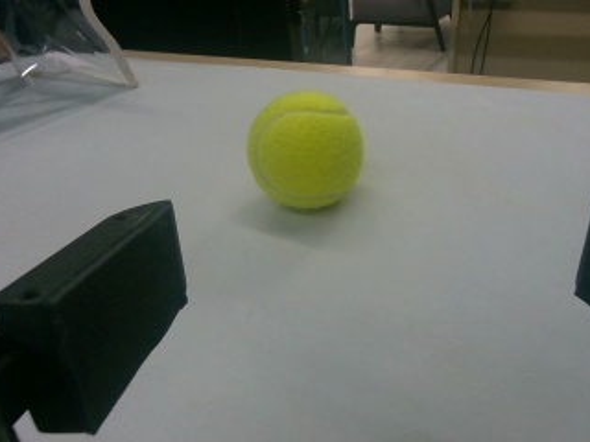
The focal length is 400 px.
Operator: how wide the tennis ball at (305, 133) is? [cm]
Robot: Roughly 6.1 cm
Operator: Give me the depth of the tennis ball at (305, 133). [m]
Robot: Roughly 0.200 m
